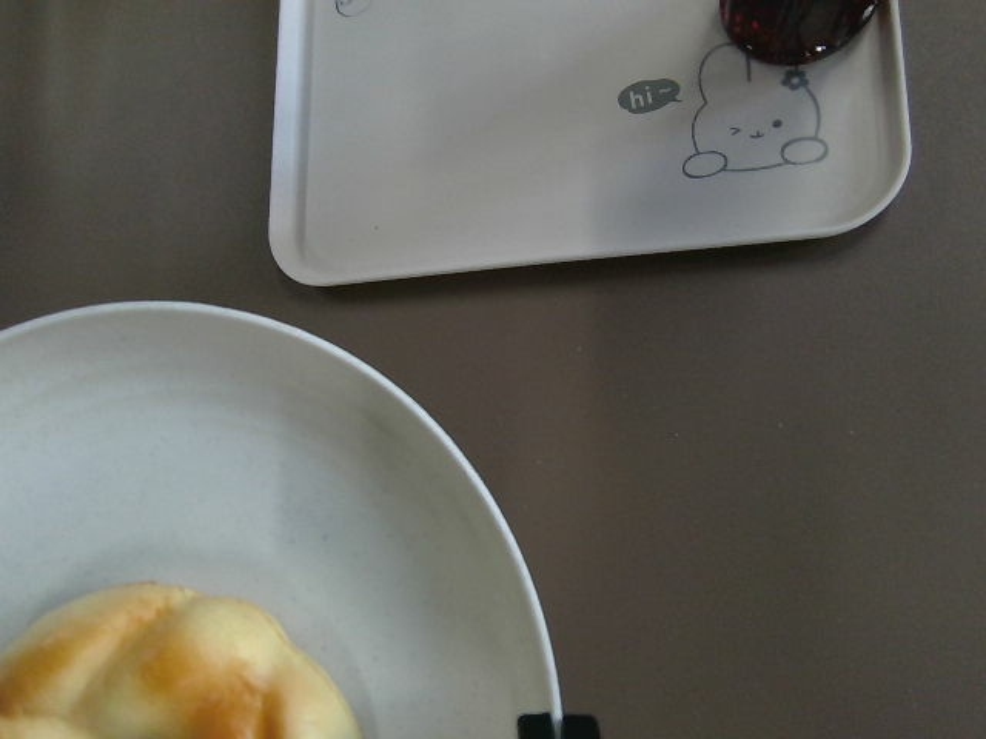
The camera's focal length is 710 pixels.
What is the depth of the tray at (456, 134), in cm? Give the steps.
Physical span ≈ 30.7 cm
Edges: (273, 142), (909, 142)
Span in the image = 909 - 273 = 636 px
Distance from the camera = focal length · physical span / span in the image = 710 · 30.7 / 636 = 34.3 cm
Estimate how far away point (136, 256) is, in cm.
42.9
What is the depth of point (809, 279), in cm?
29.9
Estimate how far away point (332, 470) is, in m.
0.185
